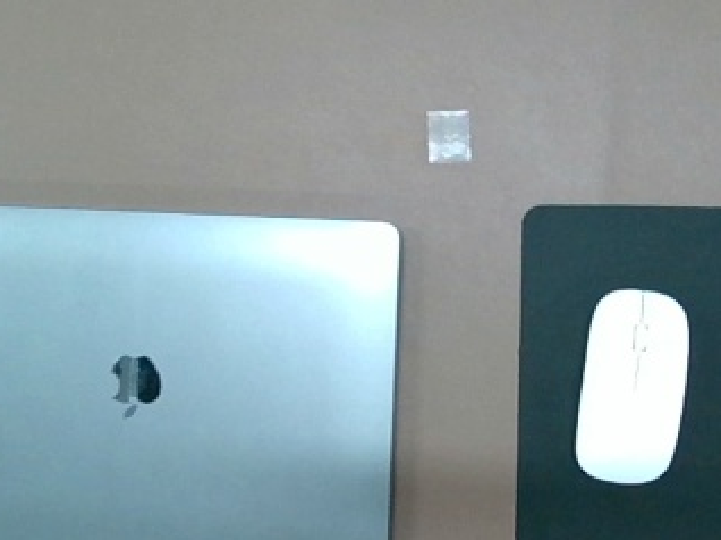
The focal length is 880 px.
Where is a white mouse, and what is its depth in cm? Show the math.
Location: (635, 364)
Edges: (621, 484), (645, 290)
Size in the image = sqrt((645 - 621)^2 + (484 - 290)^2) = 195 px
Real size: about 11.5 cm
Distance = focal length * real size / size in the image = 880 * 11.5 / 195 = 51.9 cm
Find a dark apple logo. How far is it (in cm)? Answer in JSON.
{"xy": [137, 375], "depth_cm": 52.4}
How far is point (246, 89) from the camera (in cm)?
51.3
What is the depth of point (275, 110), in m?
0.513
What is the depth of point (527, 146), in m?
0.508
